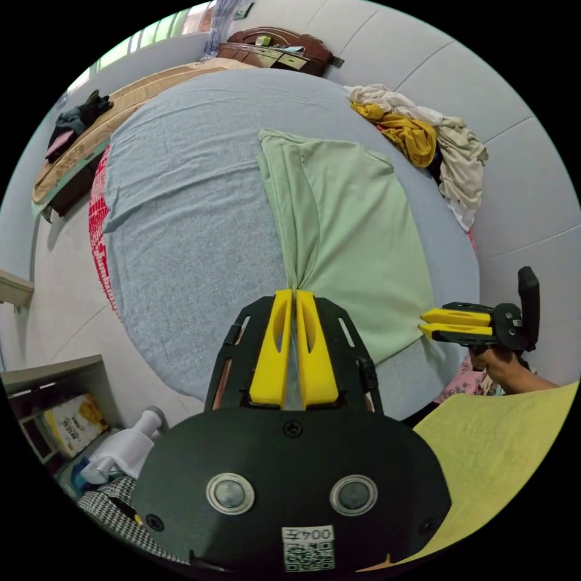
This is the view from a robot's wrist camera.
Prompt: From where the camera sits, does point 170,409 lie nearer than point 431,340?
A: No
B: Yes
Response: A: No

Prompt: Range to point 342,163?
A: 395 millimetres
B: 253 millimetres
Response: B: 253 millimetres

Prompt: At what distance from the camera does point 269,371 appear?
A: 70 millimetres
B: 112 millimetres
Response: A: 70 millimetres

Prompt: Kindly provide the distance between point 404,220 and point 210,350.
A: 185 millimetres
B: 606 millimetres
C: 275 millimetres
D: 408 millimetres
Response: D: 408 millimetres

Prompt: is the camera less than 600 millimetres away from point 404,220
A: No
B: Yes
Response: B: Yes

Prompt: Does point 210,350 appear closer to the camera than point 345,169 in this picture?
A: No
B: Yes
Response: B: Yes

